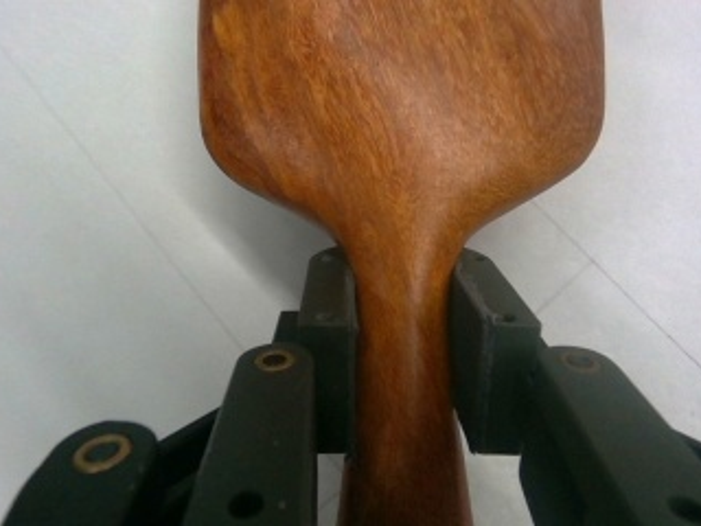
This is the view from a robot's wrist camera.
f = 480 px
I'd like the distance from the camera to pixel (x=397, y=378).
Answer: 77 millimetres
So how far away from us is pixel (x=12, y=325) in this picture?
Answer: 141 millimetres
distance from camera to pixel (x=75, y=88)?
Answer: 155 millimetres
Camera distance of pixel (x=377, y=316)?
Answer: 78 millimetres
In this picture, how far from the camera is pixel (x=169, y=224)?
Answer: 145 millimetres
what is distance of pixel (x=577, y=369) to the camera
Answer: 67 millimetres
